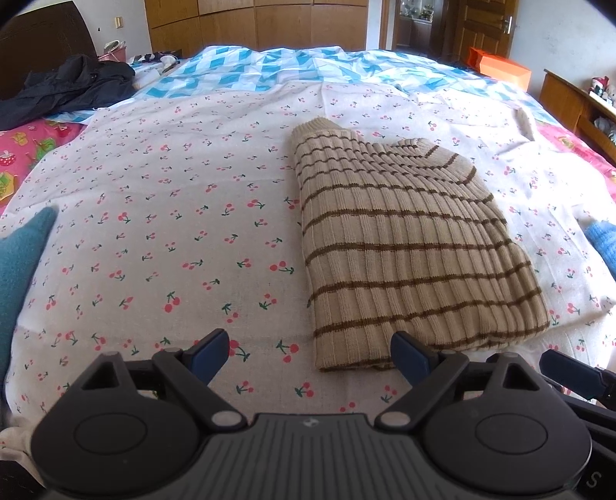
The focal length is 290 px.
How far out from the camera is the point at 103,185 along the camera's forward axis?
30.5 centimetres

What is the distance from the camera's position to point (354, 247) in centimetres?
19.2

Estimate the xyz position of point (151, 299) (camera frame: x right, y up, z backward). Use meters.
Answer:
(-0.129, -0.027, -0.209)

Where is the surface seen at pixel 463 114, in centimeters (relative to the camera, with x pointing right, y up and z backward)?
(30.4, 30.3, -45.2)

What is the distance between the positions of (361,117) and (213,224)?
0.306 meters

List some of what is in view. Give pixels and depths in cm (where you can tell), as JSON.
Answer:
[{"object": "folded striped sweater", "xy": [404, 246], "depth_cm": 19.9}, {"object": "cherry-print sheet", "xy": [153, 215], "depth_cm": 27.6}, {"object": "blue checked cover", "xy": [269, 69], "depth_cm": 66.9}, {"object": "wooden door", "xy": [485, 27]}]

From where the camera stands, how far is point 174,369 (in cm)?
7.8

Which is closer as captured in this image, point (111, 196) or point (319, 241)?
point (319, 241)

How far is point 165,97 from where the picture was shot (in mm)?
560

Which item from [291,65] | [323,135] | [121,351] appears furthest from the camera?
[291,65]

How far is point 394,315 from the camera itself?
0.586ft

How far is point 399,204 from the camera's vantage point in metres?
0.209

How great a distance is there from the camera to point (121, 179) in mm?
315

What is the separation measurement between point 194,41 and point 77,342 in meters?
2.340

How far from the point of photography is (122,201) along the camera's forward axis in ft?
0.943

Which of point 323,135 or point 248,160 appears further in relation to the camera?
point 248,160

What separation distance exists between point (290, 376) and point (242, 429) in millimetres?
127

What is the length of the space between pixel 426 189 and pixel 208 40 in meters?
2.287
